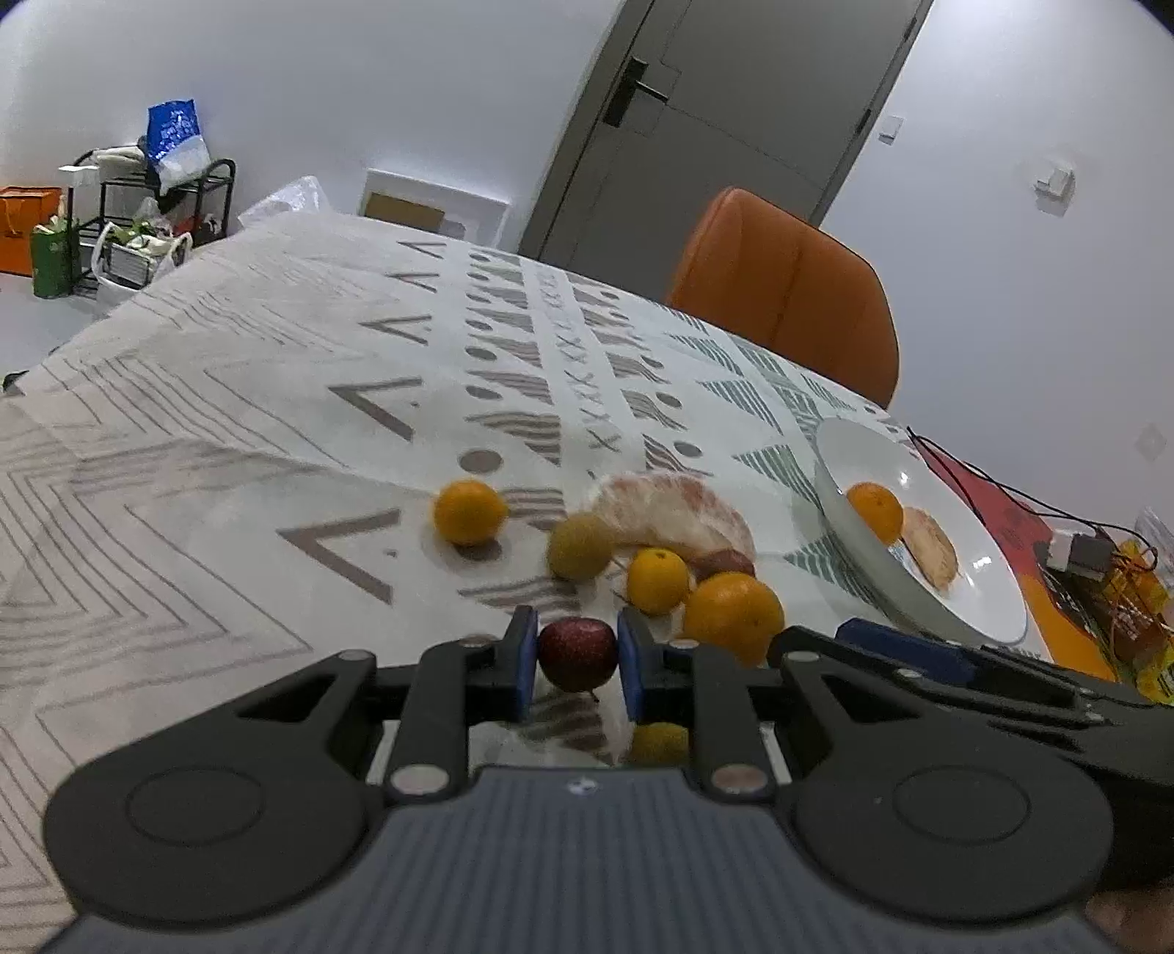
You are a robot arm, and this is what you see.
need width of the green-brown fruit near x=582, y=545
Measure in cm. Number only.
2.7
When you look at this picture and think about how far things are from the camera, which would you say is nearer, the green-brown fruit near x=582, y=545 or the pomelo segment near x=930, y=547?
green-brown fruit
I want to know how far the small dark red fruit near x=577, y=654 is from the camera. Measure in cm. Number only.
12.8
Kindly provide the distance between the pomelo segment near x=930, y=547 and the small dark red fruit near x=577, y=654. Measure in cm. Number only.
31.5
